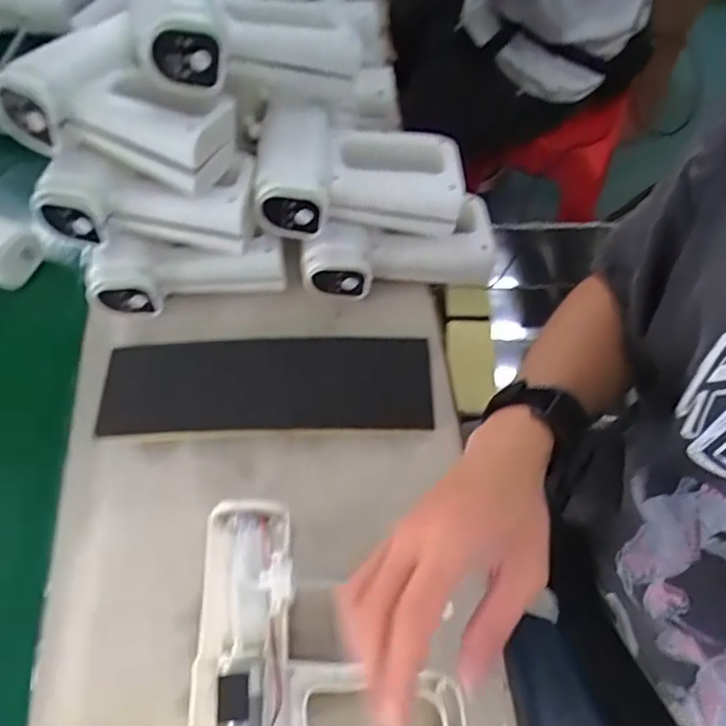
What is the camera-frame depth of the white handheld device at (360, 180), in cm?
53.8
